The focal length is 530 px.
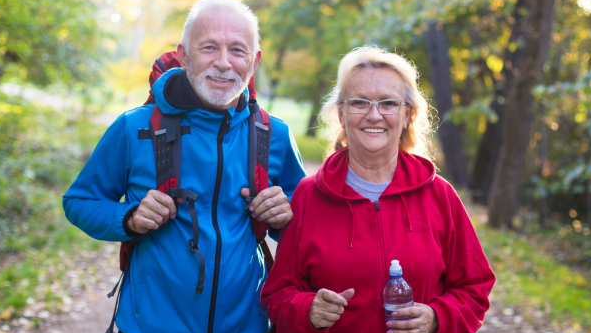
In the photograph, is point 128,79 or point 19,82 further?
point 128,79

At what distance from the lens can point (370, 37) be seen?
1215 centimetres

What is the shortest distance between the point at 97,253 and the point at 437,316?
7167 millimetres

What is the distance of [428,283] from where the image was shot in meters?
2.19

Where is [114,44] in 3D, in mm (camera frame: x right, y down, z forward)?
(-5176, -3490, 15599)

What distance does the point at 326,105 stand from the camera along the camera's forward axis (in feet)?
8.71

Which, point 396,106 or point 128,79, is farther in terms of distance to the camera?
point 128,79

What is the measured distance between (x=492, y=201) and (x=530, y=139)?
1.71 m

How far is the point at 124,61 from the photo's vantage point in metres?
19.7

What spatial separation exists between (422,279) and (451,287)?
21 centimetres

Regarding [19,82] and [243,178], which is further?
[19,82]

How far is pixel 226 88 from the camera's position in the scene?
2369 millimetres

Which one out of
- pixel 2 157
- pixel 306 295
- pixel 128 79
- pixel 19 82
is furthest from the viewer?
pixel 128 79

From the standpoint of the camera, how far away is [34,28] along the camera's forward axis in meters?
8.38

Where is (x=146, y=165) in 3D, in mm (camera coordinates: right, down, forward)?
(-633, -4, 2300)

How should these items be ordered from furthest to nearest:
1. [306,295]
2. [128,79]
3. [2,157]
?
[128,79] → [2,157] → [306,295]

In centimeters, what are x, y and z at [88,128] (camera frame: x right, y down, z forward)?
(-607, -111, 1596)

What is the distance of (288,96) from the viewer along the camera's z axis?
28.2 m

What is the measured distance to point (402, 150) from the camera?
8.26 feet

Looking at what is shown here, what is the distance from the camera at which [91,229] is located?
7.59 feet

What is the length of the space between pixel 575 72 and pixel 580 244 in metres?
4.45

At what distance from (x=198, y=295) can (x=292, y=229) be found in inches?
18.8

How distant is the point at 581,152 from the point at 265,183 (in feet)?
35.8
